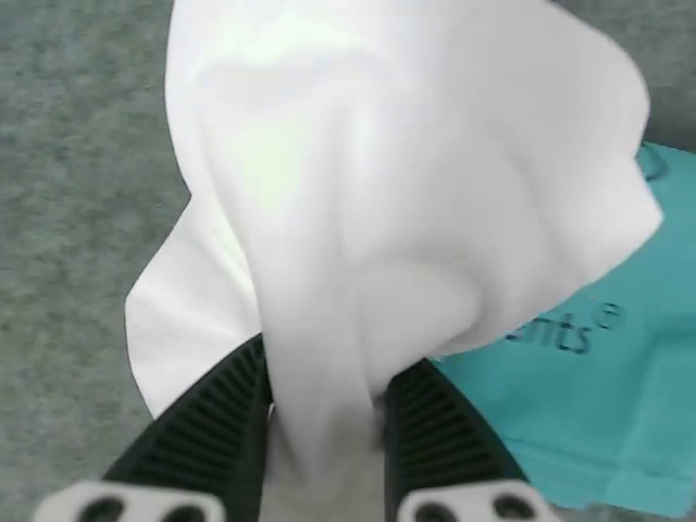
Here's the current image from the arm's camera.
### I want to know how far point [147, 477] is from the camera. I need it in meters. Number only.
0.078

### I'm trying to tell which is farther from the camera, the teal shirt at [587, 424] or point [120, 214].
point [120, 214]

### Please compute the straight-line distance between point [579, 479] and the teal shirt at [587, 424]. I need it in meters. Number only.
0.024

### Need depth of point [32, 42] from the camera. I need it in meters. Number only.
0.268

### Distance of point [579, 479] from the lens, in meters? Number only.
0.215

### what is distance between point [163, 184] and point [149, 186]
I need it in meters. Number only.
0.008

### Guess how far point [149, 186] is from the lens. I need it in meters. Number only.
0.272

